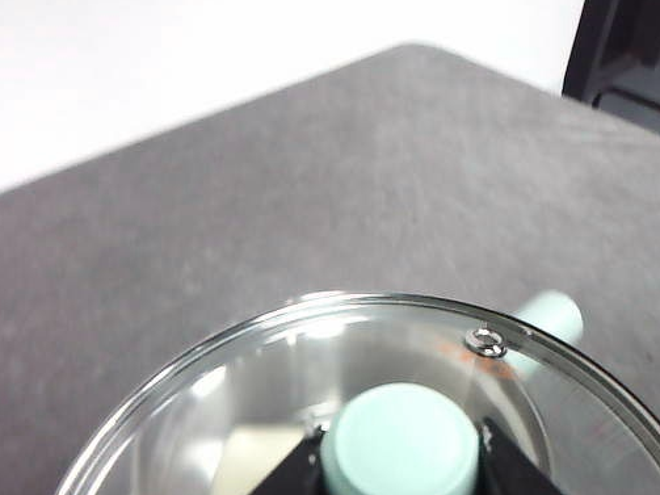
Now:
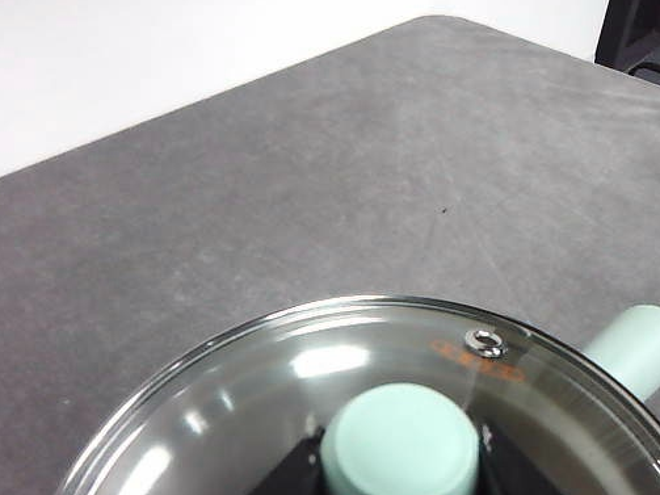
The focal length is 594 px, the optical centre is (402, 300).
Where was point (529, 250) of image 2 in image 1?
[484, 254]
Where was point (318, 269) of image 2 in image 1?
[306, 266]
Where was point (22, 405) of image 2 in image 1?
[63, 369]
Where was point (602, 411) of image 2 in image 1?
moved
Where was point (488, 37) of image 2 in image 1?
[460, 66]
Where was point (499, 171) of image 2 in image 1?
[462, 187]
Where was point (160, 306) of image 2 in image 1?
[173, 293]
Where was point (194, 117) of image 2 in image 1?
[198, 132]
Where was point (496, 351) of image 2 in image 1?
moved
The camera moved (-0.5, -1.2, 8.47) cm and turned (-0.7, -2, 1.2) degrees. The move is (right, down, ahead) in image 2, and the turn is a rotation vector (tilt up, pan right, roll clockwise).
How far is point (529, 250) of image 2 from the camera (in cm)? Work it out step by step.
Same point in image 1: (484, 254)
Lens distortion: small
Without the rotation = (484, 254) rotated by (0.7, 2, -1.2) degrees = (504, 244)
Parallax in x = 504 - 529 = -25 px
Pixels from centre = 504 - 402 = 102 px
Depth = (focal length * move right - pixels from centre * move ahead) / parallax = (594 * (-0.5) - 102 * 8.47) / (-25) = (-297 - 863.94) / (-25) = -1160.94 / (-25) = 46.4 cm
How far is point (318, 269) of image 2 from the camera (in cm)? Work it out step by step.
Same point in image 1: (306, 266)
Lens distortion: small
Without the rotation = (306, 266) rotated by (0.7, 2, -1.2) degrees = (326, 261)
Parallax in x = 326 - 318 = 8 px, too small to triangulate
Depth ≈ 43.4 cm
